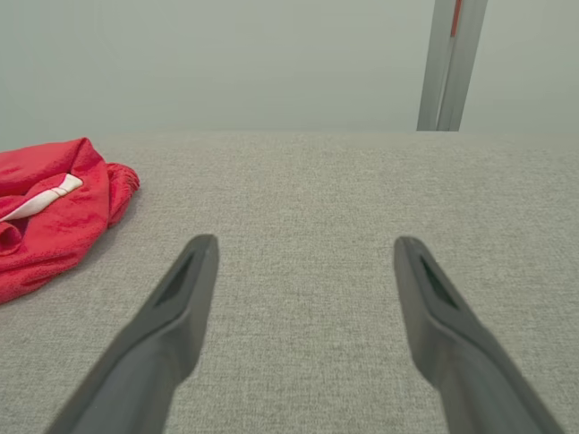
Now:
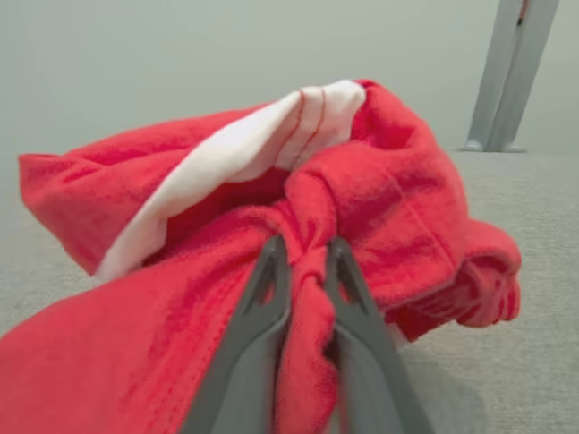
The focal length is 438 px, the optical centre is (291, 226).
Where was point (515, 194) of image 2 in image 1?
[428, 156]
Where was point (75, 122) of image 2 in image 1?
[54, 124]
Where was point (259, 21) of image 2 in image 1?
[221, 27]
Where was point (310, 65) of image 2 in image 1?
[270, 66]
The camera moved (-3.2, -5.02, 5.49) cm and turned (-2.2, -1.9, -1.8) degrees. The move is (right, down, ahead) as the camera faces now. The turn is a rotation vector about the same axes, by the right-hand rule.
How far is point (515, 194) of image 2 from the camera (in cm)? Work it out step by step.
Same point in image 1: (428, 156)
Lens distortion: small
Without the rotation = (428, 156) rotated by (2.2, 1.9, 1.8) degrees = (448, 142)
Parallax in x = 448 - 515 = -67 px
Pixels from centre = 448 - 291 = 157 px
Depth = (focal length * move right - pixels from centre * move ahead) / parallax = (438 * (-3.2) - 157 * 5.49) / (-67) = (-1401.6 - 861.93) / (-67) = -2263.53 / (-67) = 33.8 cm
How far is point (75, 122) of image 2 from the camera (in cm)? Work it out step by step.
Same point in image 1: (54, 124)
Lens distortion: small
Without the rotation = (54, 124) rotated by (2.2, 1.9, 1.8) degrees = (74, 101)
Parallax in y = 101 - 122 = -21 px
Pixels from centre = 101 - 226 = -125 px
Depth = (focal length * move down - pixels from centre * move ahead) / parallax = (438 * (-5.02) - (-125) * 5.49) / (-21) = (-2198.76 - (-686.25)) / (-21) = -1512.51 / (-21) = 72.0 cm
